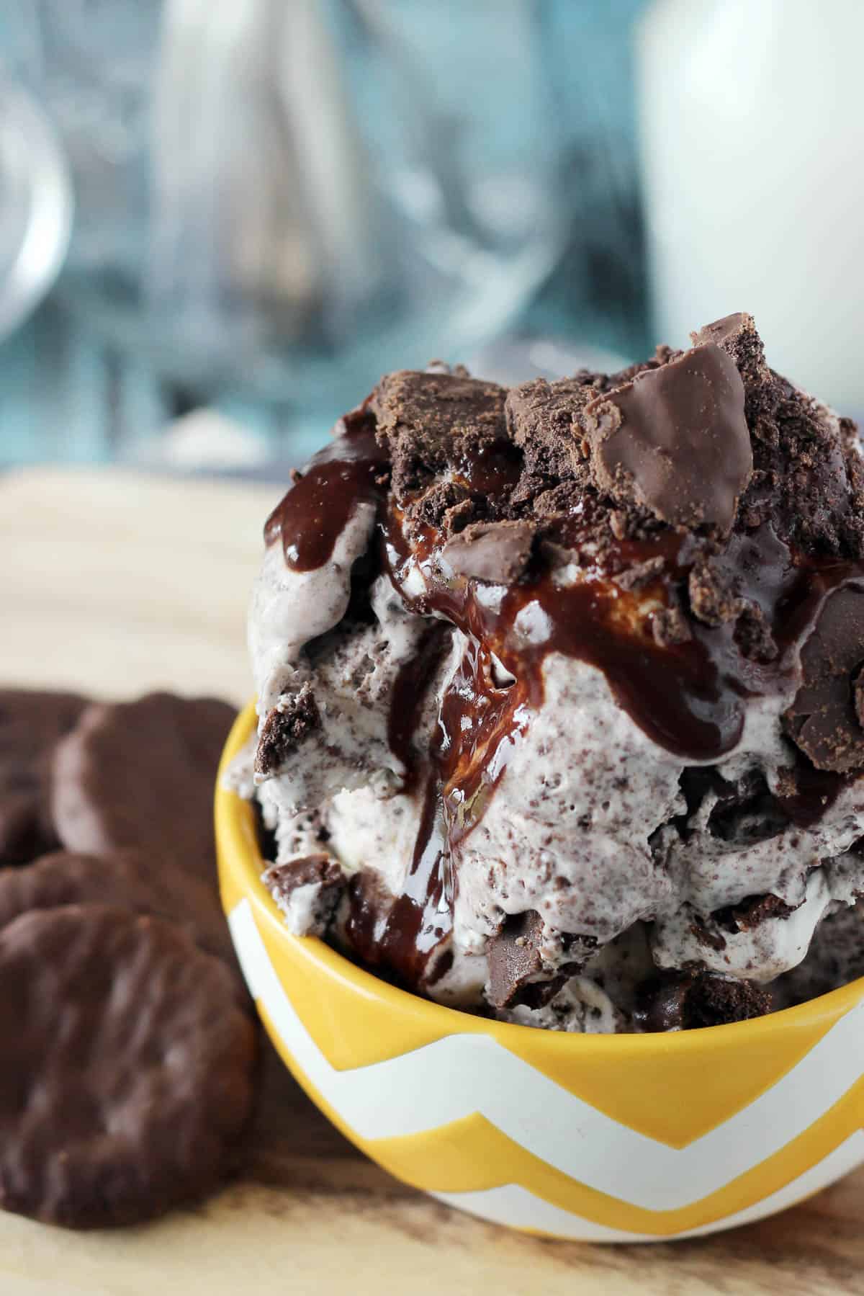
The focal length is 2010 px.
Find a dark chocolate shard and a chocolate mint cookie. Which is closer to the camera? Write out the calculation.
Dark chocolate shard: at (675, 441), depth ≈ 22.0 cm
Chocolate mint cookie: at (142, 779), depth ≈ 33.1 cm
Comparison: 22.0 < 33.1
Answer: dark chocolate shard
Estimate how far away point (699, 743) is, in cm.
21.9
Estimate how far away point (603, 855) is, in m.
0.22
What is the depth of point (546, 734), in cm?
22.1
